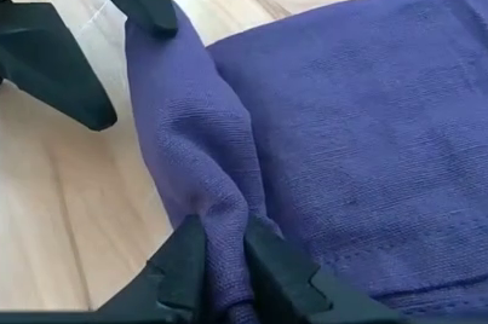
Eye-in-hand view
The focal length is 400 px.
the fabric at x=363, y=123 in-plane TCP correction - right: 4.5 centimeters, then up: 2.4 centimeters
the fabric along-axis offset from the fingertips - 2.5 centimeters
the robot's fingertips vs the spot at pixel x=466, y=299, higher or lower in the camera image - higher
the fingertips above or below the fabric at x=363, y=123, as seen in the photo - below
